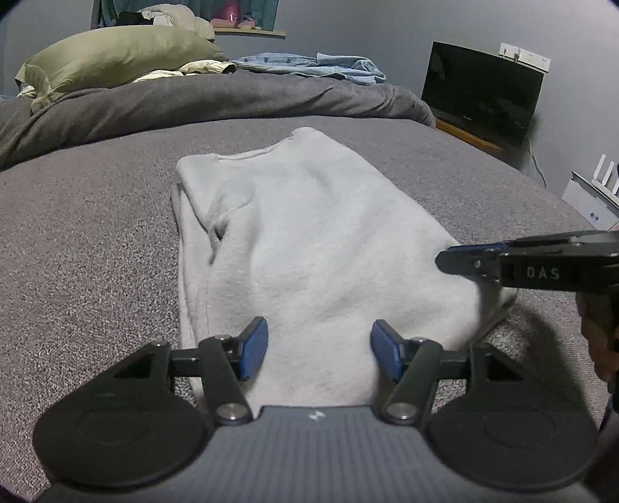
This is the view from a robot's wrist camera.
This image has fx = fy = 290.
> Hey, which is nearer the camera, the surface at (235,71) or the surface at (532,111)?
Of the two, the surface at (235,71) and the surface at (532,111), the one nearest the camera is the surface at (235,71).
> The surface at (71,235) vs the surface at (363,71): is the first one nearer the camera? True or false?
true
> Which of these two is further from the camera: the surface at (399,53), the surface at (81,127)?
Of the pair the surface at (399,53) and the surface at (81,127), the one farther out is the surface at (399,53).
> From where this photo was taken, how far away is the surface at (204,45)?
The distance between the lens and the surface at (204,45) is 83.9 centimeters.
